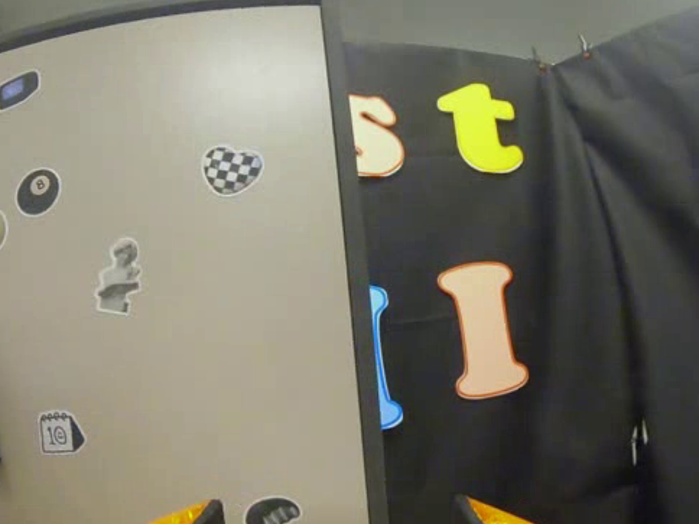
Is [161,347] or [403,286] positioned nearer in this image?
[161,347]

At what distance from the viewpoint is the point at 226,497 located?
32.3cm

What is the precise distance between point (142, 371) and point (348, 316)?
17.2cm

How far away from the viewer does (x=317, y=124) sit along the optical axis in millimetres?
377

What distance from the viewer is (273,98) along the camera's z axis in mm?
375

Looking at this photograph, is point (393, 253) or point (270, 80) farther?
point (393, 253)

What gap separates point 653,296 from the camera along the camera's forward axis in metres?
0.820

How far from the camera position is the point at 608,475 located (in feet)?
2.769

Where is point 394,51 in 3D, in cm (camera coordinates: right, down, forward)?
(12.3, -64.5, 111.6)

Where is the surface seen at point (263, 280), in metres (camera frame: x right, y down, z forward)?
(-0.066, 0.016, 0.352)

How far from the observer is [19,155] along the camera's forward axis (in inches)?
13.10

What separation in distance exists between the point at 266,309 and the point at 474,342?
737mm

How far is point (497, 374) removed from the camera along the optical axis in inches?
38.48

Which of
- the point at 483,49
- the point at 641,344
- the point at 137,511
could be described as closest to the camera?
the point at 137,511

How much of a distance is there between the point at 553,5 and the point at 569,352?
1348 mm

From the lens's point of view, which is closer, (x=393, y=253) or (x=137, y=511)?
(x=137, y=511)

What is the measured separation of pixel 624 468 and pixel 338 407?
0.902m

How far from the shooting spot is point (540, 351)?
1.012 meters

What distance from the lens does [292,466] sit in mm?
337

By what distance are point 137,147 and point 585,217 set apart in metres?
0.988

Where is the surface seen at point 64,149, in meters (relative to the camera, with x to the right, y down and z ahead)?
(-0.247, -0.121, 0.340)

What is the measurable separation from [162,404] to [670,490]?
0.978 meters

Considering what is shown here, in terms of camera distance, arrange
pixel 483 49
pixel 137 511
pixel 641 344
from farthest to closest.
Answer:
1. pixel 483 49
2. pixel 641 344
3. pixel 137 511
